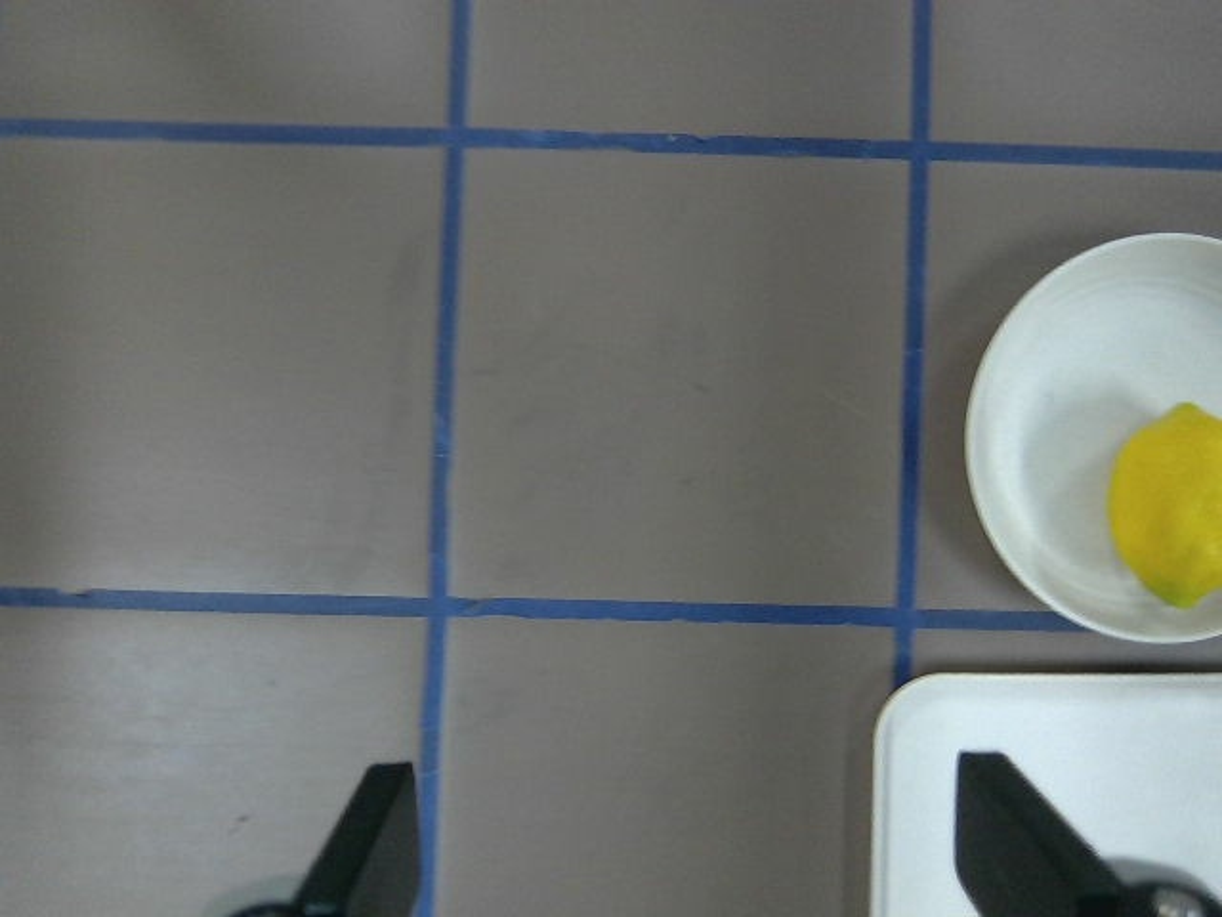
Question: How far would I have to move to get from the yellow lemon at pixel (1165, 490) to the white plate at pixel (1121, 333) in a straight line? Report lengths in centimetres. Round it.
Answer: 9 cm

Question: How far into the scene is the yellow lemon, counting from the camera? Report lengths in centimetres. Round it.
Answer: 40 cm

